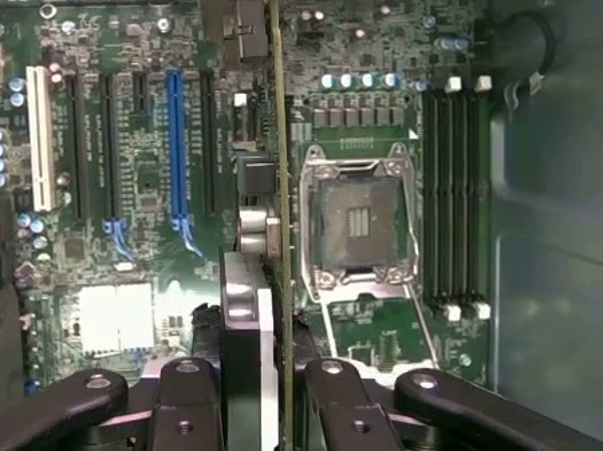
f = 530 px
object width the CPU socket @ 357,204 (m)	0.073
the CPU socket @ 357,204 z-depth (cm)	34.1
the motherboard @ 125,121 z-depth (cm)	32.8
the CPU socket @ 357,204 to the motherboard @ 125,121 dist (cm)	15.7
